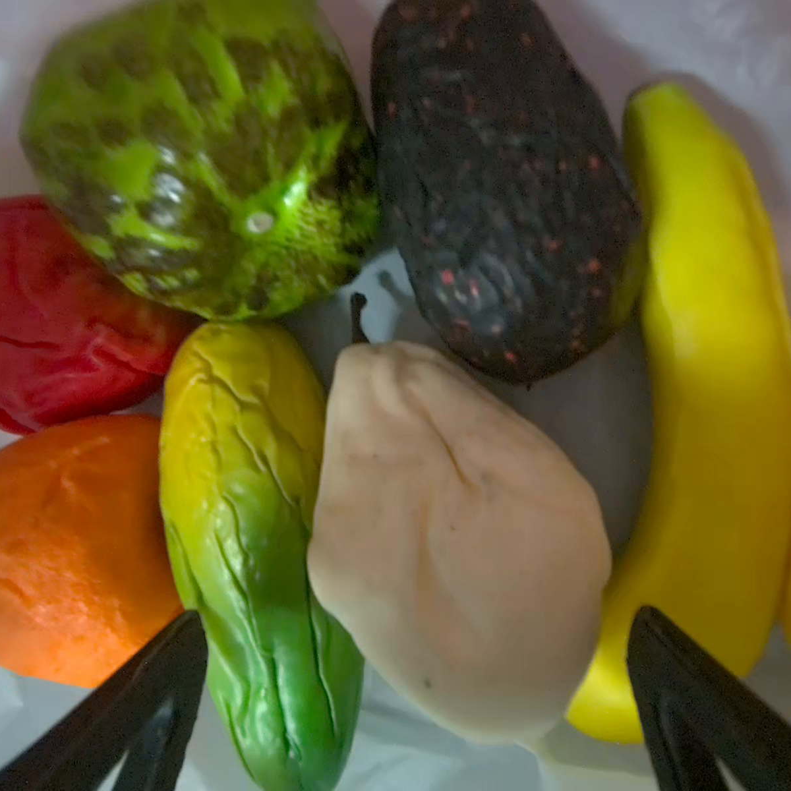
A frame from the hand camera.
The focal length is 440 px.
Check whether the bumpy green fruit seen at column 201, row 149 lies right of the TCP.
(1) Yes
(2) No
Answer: 2
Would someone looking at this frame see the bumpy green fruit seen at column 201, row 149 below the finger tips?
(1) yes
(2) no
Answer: 2
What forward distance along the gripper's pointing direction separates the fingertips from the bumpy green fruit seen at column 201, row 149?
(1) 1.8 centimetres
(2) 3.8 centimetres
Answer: 2
